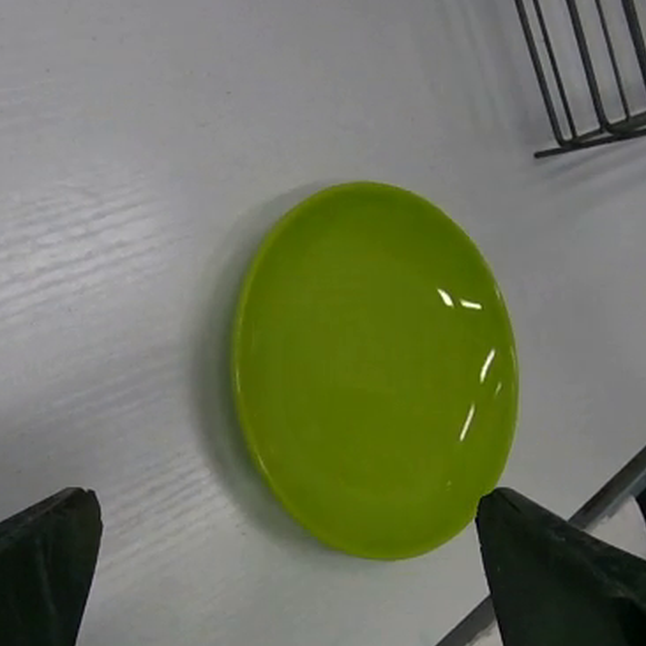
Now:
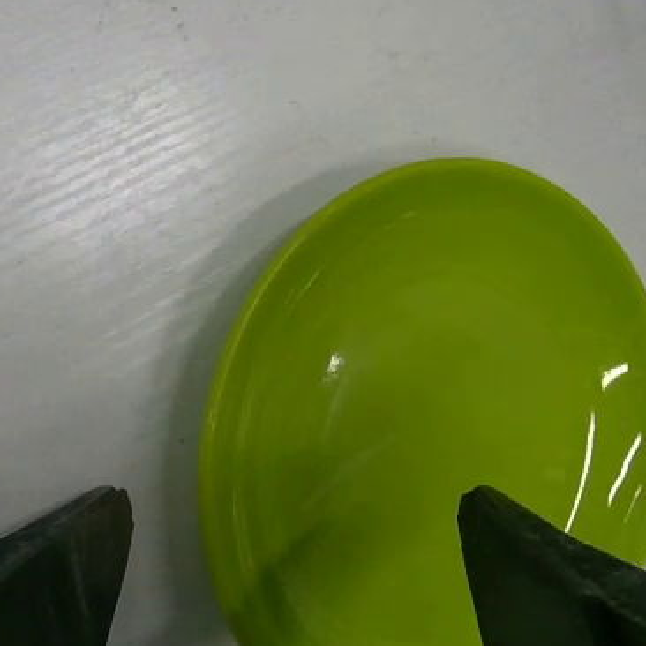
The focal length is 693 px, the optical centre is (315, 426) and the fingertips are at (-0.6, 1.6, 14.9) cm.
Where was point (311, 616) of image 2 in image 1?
[300, 472]
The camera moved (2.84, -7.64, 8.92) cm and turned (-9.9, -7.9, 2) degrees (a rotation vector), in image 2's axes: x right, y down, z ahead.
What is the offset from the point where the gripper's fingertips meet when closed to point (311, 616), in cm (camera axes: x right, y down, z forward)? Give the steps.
Same point in image 1: (300, 472)
Lens distortion: small
Corrected for the turn = (300, 472) rotated by (9.9, 7.9, -2) degrees = (396, 350)
Disparity in y = 350 − 616 = -266 px
Pixels from centre = 350 − 426 = -76 px
Depth = (focal length × move down − pixels from centre × move ahead) ÷ disparity = (693 × (-7.64) − (-76) × 8.92) ÷ (-266) = (-5294.52 − (-677.92)) ÷ (-266) = -4616.6 ÷ (-266) = 17.4 cm
Right of the camera = (x − centre x) × depth ÷ focal length = (311 − 315) × 17.4 ÷ 693 = -0.1 cm
Down from the camera = (y − centre y) × depth ÷ focal length = (616 − 426) × 17.4 ÷ 693 = 4.8 cm
Offset = (right, down, depth) − fingertips = (-0.1, 4.8, 17.4) − (-0.6, 1.6, 14.9) = (0.5, 3.2, 2.5) cm
Would closing now pinch that exact spot? no
